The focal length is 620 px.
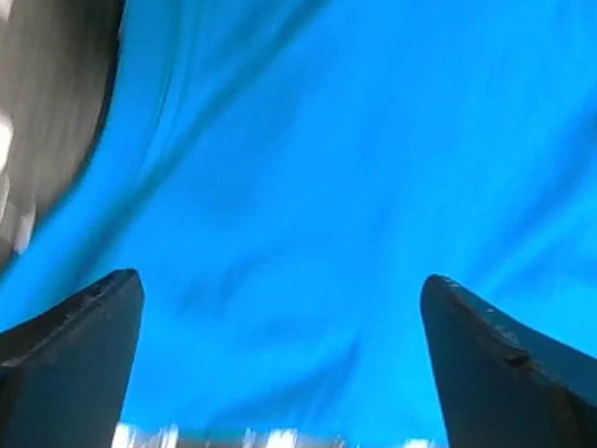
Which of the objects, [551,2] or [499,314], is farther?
[551,2]

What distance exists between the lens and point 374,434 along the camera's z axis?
307 mm

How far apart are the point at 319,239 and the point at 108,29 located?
0.352 feet

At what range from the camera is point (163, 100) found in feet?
0.639

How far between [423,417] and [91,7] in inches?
9.58

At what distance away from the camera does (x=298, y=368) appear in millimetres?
269

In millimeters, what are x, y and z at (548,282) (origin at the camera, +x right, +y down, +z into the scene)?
(119, 28, 295)

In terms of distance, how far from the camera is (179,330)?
238 millimetres

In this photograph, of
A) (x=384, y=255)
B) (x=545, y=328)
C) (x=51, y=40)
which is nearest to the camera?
(x=51, y=40)

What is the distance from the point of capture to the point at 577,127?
10.00 inches

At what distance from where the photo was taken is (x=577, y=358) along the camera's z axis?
9.4 centimetres

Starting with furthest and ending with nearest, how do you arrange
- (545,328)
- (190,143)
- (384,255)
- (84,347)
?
(545,328) > (384,255) > (190,143) > (84,347)

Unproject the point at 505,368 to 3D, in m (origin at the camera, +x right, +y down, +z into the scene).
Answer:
(0.032, 0.022, 0.096)

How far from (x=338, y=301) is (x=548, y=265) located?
0.106 metres

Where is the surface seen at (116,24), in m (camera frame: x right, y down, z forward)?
(-0.055, -0.061, 0.185)

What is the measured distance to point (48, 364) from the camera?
3.65 inches

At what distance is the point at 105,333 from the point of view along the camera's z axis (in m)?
0.121

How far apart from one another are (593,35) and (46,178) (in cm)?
20.7

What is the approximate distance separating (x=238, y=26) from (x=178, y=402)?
0.516 ft

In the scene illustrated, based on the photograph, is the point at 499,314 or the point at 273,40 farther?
the point at 273,40

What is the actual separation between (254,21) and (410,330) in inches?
6.12

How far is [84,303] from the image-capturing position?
0.383 feet

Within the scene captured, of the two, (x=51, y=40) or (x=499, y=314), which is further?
(x=51, y=40)
